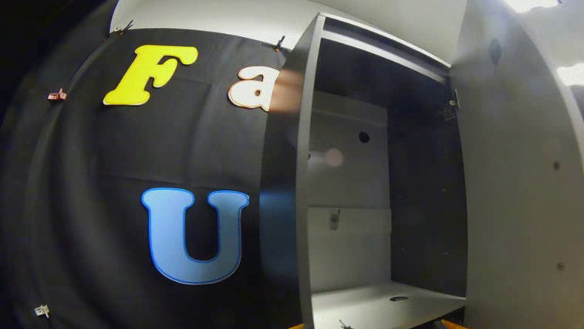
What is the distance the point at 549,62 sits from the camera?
0.232 m

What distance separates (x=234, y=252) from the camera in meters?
0.657

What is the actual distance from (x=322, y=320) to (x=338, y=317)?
1.29 inches

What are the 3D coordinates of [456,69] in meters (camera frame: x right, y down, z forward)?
(0.370, -0.293, 0.474)

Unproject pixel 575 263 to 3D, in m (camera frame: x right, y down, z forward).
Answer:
(0.409, 0.146, 0.147)

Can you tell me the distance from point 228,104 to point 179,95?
184 mm

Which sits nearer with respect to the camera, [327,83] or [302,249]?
[302,249]

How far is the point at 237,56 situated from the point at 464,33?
30.85 inches

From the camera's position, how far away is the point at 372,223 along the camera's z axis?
618mm

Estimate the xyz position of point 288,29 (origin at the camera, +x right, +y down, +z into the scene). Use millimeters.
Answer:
(-79, -774, 1089)

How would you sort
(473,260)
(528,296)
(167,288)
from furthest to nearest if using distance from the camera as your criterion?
1. (167,288)
2. (473,260)
3. (528,296)

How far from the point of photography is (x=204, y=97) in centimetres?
78.7

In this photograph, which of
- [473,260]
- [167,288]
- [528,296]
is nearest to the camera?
[528,296]

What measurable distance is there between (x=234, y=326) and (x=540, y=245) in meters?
0.796

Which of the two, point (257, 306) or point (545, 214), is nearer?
point (545, 214)

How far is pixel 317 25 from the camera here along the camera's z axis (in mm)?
384

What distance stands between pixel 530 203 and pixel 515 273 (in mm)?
148

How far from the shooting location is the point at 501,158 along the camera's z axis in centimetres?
33.8

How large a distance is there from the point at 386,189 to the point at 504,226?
1.248 ft

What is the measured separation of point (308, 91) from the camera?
33.0 centimetres

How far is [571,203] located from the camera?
18.6 cm

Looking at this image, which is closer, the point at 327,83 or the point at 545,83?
the point at 545,83

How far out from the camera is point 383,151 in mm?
702
